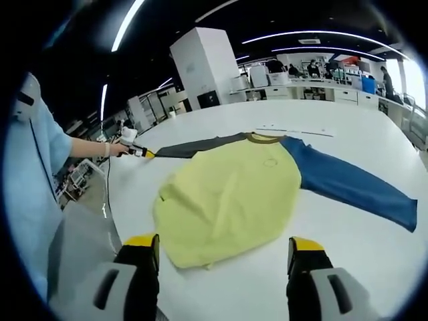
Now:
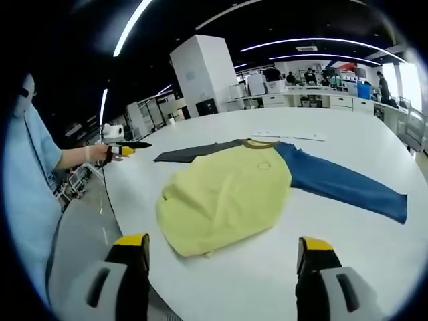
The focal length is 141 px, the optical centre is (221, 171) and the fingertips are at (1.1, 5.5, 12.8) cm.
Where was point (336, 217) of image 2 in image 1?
[347, 224]
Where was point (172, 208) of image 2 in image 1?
[169, 210]
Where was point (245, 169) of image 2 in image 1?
[249, 167]
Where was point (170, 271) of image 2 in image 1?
[168, 283]
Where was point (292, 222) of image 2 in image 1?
[301, 230]
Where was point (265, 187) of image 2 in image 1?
[272, 188]
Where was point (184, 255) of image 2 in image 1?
[182, 266]
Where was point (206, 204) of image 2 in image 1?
[206, 207]
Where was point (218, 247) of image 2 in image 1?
[220, 259]
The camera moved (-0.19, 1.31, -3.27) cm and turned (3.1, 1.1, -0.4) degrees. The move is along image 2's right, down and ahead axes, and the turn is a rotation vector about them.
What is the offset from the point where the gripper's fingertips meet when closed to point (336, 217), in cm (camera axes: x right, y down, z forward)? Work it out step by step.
Same point in image 1: (347, 224)
Lens distortion: too large to triangulate
Depth by eye ≈ 16.9 cm
Right of the camera ≈ 19.3 cm
Down from the camera ≈ 7.8 cm
From the fingertips = (right, down, depth) - fingertips = (19.3, 7.8, 16.9) - (1.1, 5.5, 12.8) = (18.2, 2.3, 4.1) cm
If I closed now, would that point be between the fingertips? no
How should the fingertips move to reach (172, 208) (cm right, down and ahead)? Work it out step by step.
Same point in image 1: (169, 210)
Lens distortion: too large to triangulate
Depth by eye ≈ 30.7 cm
Right of the camera ≈ -11.4 cm
Down from the camera ≈ 8.7 cm
From the fingertips = (right, down, depth) - fingertips = (-11.4, 8.7, 30.7) - (1.1, 5.5, 12.8) = (-12.5, 3.2, 17.9) cm
If I closed now, would that point be between the fingertips? no
